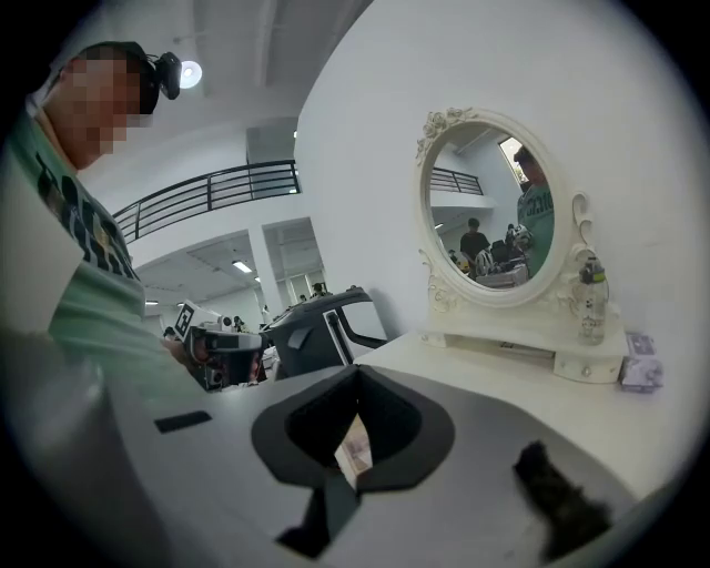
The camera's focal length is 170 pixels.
The actual distance between pixel 347,165 and pixel 462,313 is close to 1232 mm.
The distance between the lens and pixel 321,156 is 1498 mm.
The vector from pixel 321,156 to pixel 433,276 has a length of 1700 mm.
Measured point to point, pixel 443,334 and pixel 365,145 are 1104 mm apart.
Of pixel 462,313 and pixel 216,306, the camera is closer to pixel 462,313.
The distance between the lens and pixel 347,165 is 1107 mm.
Pixel 433,276 lies at roughly 708 mm from the camera.
The distance from the camera to pixel 443,334 is 600 mm.
